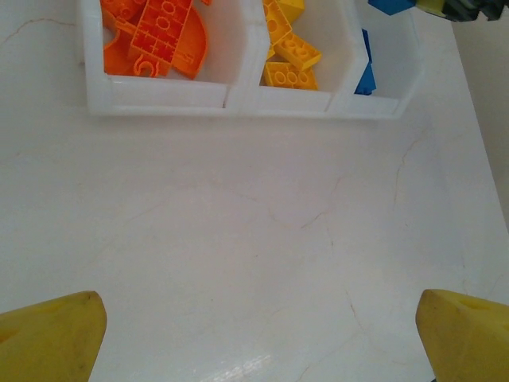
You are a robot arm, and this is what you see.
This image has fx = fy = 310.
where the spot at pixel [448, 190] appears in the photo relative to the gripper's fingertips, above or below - above
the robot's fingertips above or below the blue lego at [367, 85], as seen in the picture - below
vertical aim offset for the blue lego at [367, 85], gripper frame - 2.3 cm up
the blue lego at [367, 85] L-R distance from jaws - 13.2 cm right
